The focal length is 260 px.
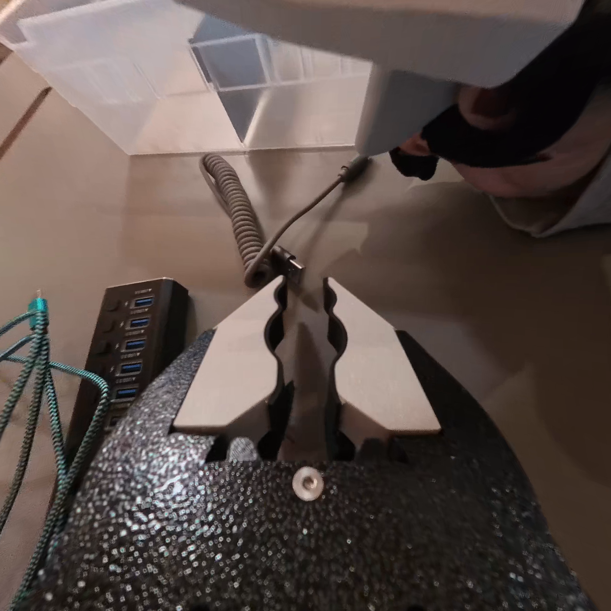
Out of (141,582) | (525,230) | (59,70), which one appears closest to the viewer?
(141,582)

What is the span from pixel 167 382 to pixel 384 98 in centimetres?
9.7

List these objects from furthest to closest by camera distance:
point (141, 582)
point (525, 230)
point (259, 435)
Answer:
point (525, 230) → point (259, 435) → point (141, 582)

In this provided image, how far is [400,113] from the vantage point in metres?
0.075

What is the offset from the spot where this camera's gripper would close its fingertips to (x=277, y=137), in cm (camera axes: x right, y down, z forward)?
(-2.3, -12.4, 6.1)

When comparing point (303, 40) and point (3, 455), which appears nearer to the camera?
point (303, 40)

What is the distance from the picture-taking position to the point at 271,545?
0.042 m

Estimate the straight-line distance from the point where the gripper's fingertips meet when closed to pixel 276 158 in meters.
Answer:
0.133

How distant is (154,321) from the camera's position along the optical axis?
0.503 ft

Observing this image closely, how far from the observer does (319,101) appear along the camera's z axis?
17.6 centimetres

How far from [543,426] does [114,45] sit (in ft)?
1.062

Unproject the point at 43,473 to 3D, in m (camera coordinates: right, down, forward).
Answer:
(-0.158, 0.102, 0.155)

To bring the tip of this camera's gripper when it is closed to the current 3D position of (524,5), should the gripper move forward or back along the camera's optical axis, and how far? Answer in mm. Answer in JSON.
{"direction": "back", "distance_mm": 111}

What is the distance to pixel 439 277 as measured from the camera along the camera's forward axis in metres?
0.154

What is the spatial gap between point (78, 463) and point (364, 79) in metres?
0.256

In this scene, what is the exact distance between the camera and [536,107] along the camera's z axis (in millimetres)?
63

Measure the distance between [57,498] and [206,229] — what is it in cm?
17.6

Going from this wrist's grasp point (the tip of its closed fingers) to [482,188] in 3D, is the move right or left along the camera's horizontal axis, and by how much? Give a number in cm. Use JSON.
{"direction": "right", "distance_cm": 9.0}

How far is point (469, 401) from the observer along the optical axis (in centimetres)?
7.0

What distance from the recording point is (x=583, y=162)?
98mm

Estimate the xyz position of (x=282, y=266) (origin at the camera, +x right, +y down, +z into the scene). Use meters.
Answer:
(-0.016, -0.026, 0.174)

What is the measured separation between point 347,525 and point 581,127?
131mm

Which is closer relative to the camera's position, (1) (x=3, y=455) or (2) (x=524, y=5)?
(2) (x=524, y=5)

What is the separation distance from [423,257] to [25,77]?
2.103 feet

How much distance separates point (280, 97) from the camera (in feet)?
0.588

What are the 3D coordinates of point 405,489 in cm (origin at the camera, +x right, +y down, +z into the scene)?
(1.9, 3.5, 4.9)

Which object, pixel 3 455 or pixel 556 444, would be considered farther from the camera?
pixel 3 455
